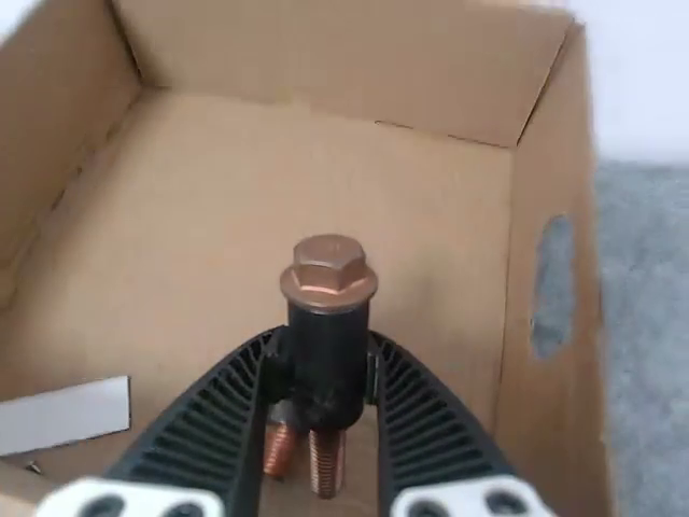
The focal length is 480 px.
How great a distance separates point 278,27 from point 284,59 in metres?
0.015

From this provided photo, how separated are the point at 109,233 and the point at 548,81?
0.191 metres

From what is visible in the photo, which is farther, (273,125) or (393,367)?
(273,125)

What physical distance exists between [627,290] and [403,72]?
13.0 centimetres

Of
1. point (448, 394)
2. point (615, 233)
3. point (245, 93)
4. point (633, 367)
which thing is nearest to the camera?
point (448, 394)

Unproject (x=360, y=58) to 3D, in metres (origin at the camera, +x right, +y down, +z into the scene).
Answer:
(0.002, -0.086, 0.209)

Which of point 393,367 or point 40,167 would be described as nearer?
point 393,367

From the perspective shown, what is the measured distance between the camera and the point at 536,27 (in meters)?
0.185

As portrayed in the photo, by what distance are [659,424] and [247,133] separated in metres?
0.205

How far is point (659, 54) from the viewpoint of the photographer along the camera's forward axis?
21.1 cm

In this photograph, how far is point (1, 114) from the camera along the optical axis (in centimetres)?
16.3

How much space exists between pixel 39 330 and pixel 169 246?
54 mm

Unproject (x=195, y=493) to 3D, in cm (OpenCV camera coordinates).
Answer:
(-2.4, 3.6, 7.4)

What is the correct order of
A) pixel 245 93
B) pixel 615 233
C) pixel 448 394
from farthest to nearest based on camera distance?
pixel 245 93 > pixel 615 233 > pixel 448 394

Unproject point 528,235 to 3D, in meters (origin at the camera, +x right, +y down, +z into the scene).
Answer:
(0.066, -0.009, 0.186)

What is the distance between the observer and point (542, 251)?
0.553 ft

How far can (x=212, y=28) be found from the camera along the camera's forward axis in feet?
0.676

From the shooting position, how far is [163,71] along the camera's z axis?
22.7 centimetres

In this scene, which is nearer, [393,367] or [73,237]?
[393,367]

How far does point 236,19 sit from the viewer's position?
7.94 inches

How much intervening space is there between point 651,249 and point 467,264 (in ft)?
0.269

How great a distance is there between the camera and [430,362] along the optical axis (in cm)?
17.8

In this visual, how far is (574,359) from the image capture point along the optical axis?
12.9cm
